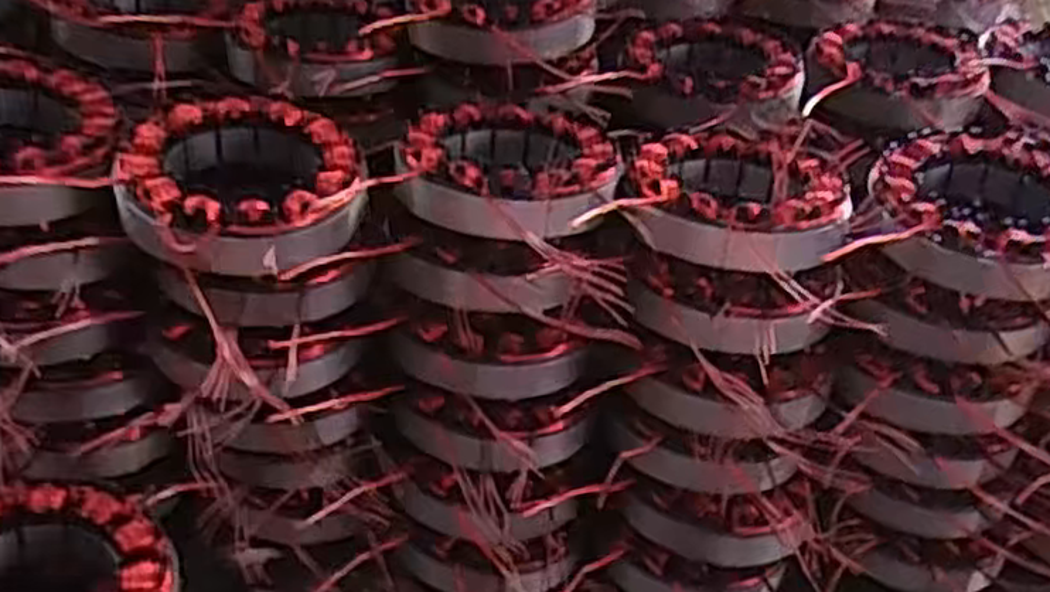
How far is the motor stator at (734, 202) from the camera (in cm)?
40.0
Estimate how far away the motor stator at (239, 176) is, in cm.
37.5
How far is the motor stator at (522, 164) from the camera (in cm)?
40.1
